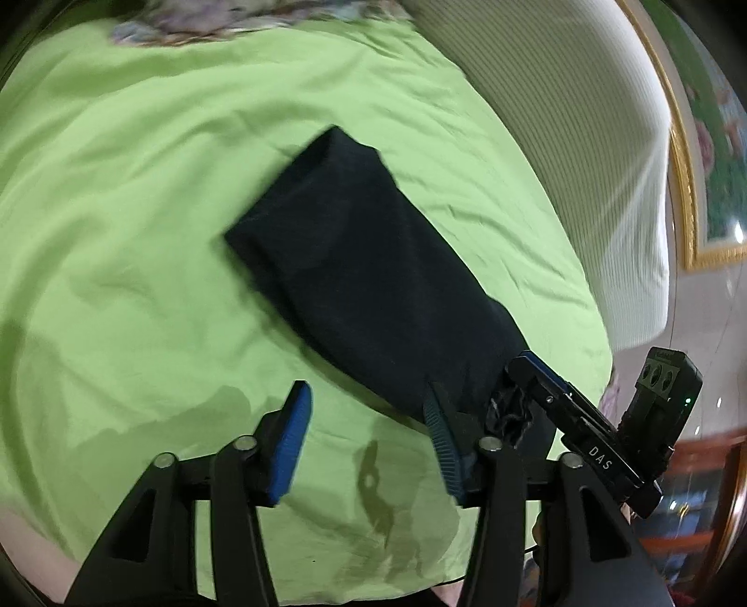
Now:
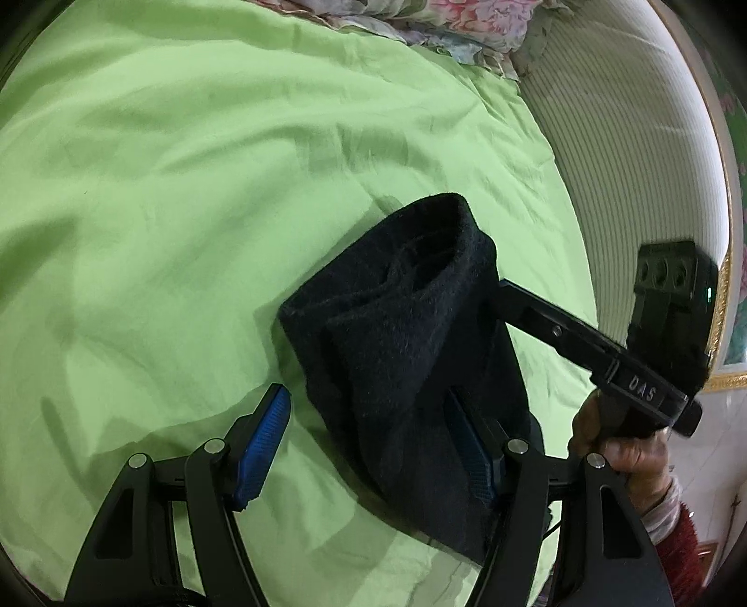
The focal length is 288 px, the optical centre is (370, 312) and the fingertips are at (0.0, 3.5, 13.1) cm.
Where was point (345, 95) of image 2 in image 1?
[240, 86]
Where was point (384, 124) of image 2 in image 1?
[271, 98]
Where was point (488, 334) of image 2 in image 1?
[393, 220]
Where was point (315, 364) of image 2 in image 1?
[253, 262]
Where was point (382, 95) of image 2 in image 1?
[271, 75]
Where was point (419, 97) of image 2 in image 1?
[304, 65]
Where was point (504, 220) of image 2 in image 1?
[416, 138]
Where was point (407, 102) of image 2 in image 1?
[293, 73]
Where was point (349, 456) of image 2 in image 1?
[295, 326]
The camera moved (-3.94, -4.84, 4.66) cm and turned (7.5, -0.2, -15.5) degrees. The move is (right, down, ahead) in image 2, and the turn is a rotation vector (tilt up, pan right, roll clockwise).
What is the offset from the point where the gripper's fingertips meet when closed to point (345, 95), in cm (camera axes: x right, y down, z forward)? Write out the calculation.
In image 1: (240, 86)
Lens distortion: too large to triangulate
Depth by eye: about 13.9 cm
Right of the camera: about -1.5 cm
Down from the camera: about -13.3 cm
Offset = (right, down, depth) - fingertips = (-1.5, -13.3, 13.9) - (0.0, 3.5, 13.1) = (-1.5, -16.8, 0.8) cm
Is that point where the fingertips would close? no
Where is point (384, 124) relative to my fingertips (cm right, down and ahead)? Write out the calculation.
In image 1: (271, 98)
Lens distortion: too large to triangulate
Depth by eye: about 15.7 cm
Right of the camera: about 0.9 cm
Down from the camera: about -12.1 cm
Offset = (right, down, depth) - fingertips = (0.9, -12.1, 15.7) - (0.0, 3.5, 13.1) = (0.9, -15.6, 2.6) cm
Is that point where the fingertips would close? no
